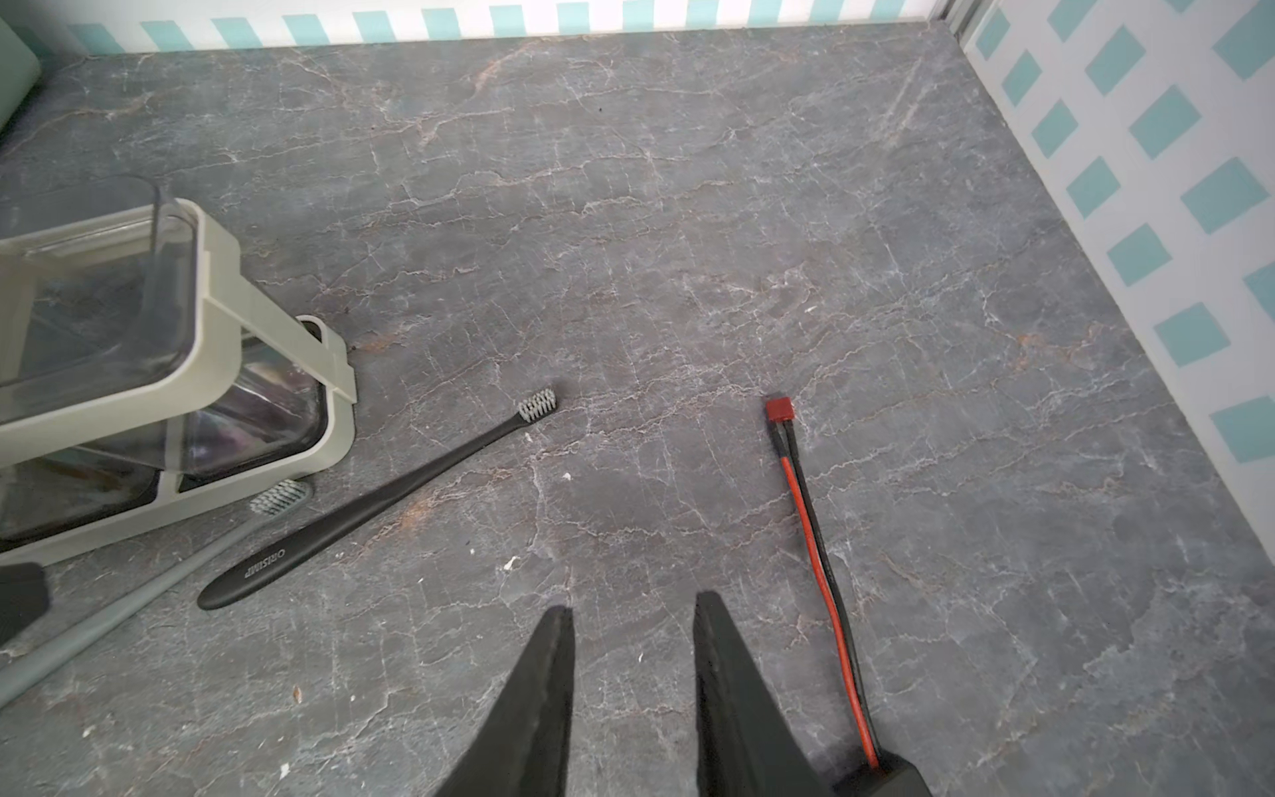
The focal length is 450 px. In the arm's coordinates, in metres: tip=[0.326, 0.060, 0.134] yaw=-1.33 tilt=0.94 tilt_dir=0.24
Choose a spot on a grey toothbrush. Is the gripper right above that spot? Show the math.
Grey toothbrush: at (285, 496)
Going straight down, the gripper lands at: (629, 637)
Offset right in the picture ≈ -0.178 m
Offset up in the picture ≈ 0.058 m
Picture right, in the arm's axes = (cos(yaw), sin(yaw)) = (cos(-1.33), sin(-1.33)) = (0.238, -0.971)
Picture up, in the arm's axes = (-sin(yaw), cos(yaw)) = (0.971, 0.238)
Move = offset right · picture right + offset up · picture up = -0.178 · (0.238, -0.971) + 0.058 · (0.971, 0.238) = (0.014, 0.187) m
Goal = tip + move = (0.326, 0.060) + (0.014, 0.187) = (0.340, 0.247) m
Distance to move = √(0.014² + 0.187²) = 0.188 m
Lined up (within 0.02 m)? 0.188 ≥ 0.02, so no
